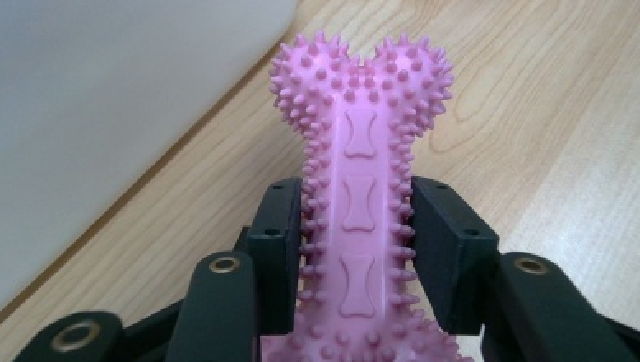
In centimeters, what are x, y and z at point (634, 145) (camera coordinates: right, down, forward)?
(14.4, -1.6, 16.3)

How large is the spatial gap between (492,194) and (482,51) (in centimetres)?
8.1

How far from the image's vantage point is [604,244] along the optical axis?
0.482 feet

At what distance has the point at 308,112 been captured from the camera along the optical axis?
92 millimetres

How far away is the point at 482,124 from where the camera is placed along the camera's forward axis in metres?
0.171

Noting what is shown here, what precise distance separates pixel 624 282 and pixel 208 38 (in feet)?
0.637

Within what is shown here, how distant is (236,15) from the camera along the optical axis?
5.92 inches

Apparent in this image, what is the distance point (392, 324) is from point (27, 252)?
0.140 meters

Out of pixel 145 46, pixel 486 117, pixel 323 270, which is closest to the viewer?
pixel 323 270

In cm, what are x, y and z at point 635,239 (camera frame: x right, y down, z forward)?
(13.2, 2.4, 14.7)

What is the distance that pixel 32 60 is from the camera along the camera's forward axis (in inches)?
3.89

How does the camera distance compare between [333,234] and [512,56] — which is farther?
[512,56]

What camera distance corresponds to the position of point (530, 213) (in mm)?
154

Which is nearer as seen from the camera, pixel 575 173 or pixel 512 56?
pixel 575 173

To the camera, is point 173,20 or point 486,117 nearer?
point 173,20

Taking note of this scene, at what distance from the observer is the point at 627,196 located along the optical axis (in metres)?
0.154

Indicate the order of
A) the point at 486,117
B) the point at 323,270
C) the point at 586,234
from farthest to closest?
the point at 486,117 → the point at 586,234 → the point at 323,270

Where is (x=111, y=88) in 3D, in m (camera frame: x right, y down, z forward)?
(-0.072, -0.032, 0.123)

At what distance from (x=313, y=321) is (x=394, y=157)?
0.142 feet

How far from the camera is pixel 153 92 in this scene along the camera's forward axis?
0.457ft

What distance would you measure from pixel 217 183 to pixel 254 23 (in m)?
0.075

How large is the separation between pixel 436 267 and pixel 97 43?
0.118 metres

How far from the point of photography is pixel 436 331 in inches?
3.07
